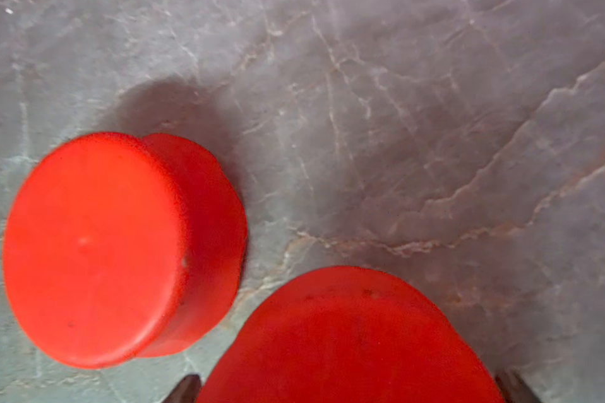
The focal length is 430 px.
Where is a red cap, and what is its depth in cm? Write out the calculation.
Pixel: (125, 228)
Opposite edges: (101, 133), (146, 355)
Size in pixels = √((146 − 101)² + (355 − 133)²) = 227 px
Physical size ≈ 6.1 cm
Depth = focal length × physical size / size in pixels = 430 × 6.1 / 227 = 11.6 cm
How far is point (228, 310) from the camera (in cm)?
14.1
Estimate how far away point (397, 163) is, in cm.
13.6
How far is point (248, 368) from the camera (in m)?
0.082
